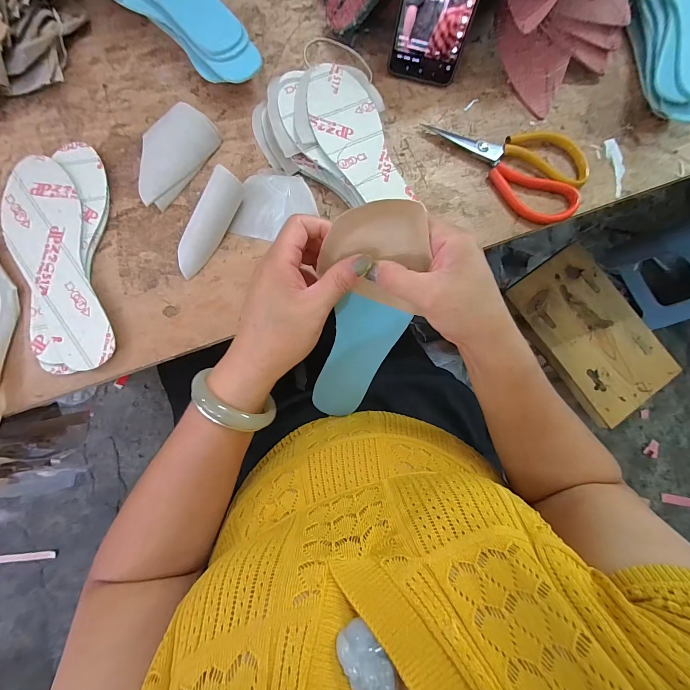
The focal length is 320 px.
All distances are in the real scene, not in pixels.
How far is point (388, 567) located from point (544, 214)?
0.38 metres

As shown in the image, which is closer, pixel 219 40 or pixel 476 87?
pixel 219 40

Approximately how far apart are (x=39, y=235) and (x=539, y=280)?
0.75 metres

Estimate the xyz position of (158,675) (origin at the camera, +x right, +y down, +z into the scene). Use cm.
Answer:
(-9.9, 17.5, 17.1)

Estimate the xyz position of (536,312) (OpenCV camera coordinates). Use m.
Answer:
(0.373, -0.064, 0.628)

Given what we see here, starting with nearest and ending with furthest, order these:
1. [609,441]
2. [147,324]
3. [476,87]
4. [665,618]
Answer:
1. [665,618]
2. [147,324]
3. [476,87]
4. [609,441]

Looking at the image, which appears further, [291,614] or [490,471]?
[490,471]

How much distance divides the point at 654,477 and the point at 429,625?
1341 mm

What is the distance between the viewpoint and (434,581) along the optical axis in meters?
0.18

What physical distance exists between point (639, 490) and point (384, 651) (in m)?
1.33

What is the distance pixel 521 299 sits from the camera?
2.041ft

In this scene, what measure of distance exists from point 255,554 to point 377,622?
0.287 ft

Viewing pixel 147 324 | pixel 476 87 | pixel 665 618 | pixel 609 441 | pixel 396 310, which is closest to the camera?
pixel 665 618

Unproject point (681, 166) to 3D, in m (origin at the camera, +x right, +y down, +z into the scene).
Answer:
(0.400, -0.212, 0.384)

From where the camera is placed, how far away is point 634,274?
1046mm

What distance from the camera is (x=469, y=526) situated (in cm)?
19.4

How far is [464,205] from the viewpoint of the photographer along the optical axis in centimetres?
36.4

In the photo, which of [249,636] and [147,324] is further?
[147,324]

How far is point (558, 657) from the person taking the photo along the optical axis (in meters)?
0.14

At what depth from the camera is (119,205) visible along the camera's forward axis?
0.34m

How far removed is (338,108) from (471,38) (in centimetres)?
20.2

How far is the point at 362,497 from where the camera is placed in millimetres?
250

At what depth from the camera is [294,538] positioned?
22.7cm
